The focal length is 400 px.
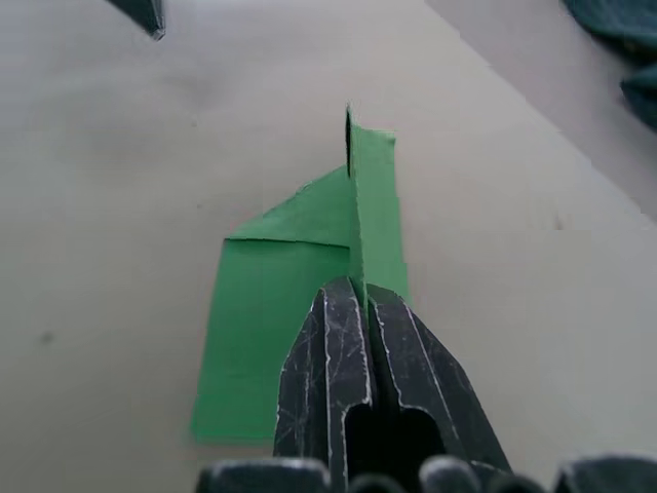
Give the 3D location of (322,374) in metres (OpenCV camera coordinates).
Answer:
(-0.001, 0.020, 0.061)

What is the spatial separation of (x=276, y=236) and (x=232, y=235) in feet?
0.059

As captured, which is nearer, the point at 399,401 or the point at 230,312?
the point at 399,401

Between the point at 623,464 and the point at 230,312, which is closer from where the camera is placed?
the point at 623,464

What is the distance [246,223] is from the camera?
15.7cm

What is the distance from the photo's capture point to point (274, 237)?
14.7 cm

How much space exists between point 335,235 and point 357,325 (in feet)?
0.256

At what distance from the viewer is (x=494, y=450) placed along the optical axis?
0.056 metres

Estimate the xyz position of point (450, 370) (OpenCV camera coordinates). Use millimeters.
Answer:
(19, 20, 64)

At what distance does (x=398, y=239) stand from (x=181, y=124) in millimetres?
113

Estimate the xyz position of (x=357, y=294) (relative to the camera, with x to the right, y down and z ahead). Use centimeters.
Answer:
(0.6, 1.0, 8.0)

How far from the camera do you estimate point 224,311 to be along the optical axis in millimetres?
136

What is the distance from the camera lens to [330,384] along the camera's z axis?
0.193 feet

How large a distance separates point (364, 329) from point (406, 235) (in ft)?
0.338

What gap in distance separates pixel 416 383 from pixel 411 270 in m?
0.101

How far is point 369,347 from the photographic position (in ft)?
0.218

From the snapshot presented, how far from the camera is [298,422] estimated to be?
0.057m

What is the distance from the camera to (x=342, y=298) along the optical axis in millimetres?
78

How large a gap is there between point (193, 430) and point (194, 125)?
0.133m

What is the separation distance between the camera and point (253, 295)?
13.7cm
